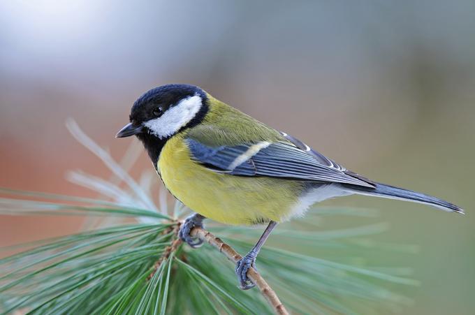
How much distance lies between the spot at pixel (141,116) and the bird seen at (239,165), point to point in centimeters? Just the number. 4.4
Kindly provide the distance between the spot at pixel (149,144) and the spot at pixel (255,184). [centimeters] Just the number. 4.7
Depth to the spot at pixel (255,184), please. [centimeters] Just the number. 28.0
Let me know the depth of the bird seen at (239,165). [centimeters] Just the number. 28.2
